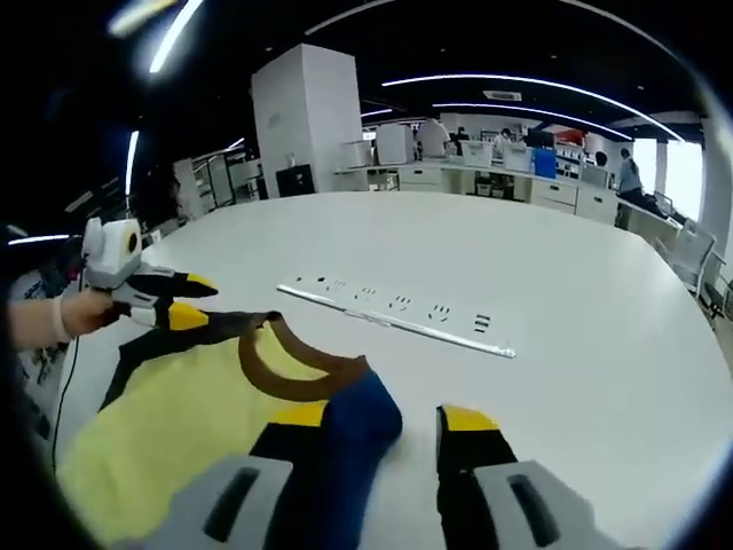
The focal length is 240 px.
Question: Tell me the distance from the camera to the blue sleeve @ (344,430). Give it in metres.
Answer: 0.131

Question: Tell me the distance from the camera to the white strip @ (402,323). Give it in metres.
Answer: 0.230

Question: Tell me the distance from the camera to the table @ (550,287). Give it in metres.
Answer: 0.252

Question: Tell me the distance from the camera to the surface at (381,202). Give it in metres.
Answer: 0.673

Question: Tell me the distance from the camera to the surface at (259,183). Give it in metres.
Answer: 2.940

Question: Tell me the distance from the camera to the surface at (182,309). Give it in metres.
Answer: 0.189

